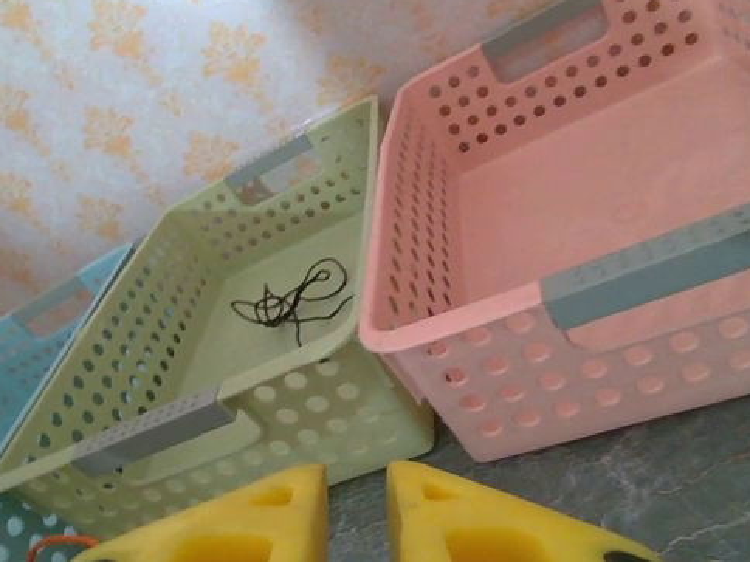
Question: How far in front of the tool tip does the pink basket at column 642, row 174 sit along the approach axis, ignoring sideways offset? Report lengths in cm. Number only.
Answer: 25.8

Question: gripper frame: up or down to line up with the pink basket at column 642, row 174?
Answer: down

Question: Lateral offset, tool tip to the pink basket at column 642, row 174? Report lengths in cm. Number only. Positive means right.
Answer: 16.2

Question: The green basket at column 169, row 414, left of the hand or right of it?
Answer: left

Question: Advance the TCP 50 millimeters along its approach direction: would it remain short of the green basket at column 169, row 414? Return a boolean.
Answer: true

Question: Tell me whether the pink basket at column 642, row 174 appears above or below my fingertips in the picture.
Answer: above

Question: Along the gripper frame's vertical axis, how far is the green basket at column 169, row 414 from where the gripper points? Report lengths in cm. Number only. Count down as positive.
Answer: 8.7

